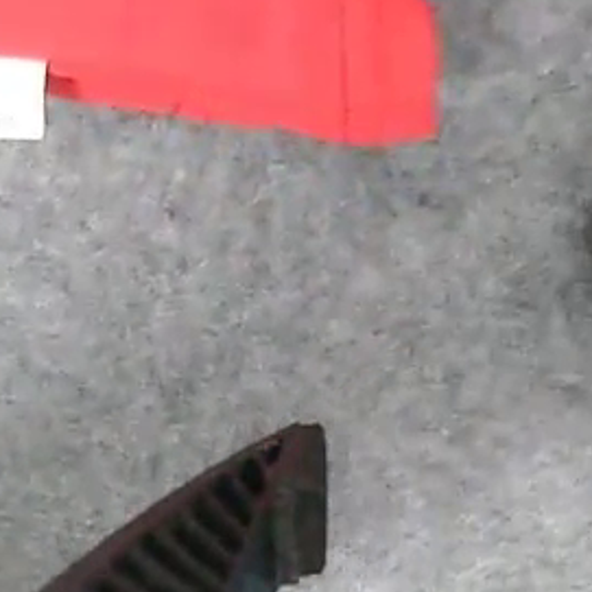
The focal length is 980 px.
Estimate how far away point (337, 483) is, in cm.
24.5
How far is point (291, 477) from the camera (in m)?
0.121
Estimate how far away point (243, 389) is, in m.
0.236
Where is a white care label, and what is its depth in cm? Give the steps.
Pixel: (7, 86)
Endpoints: (6, 57), (6, 138)
Size in pixels = 138 - 57 = 81 px
Real size ≈ 1.7 cm
Depth = focal length · real size / size in pixels = 980 · 1.7 / 81 = 20.6 cm
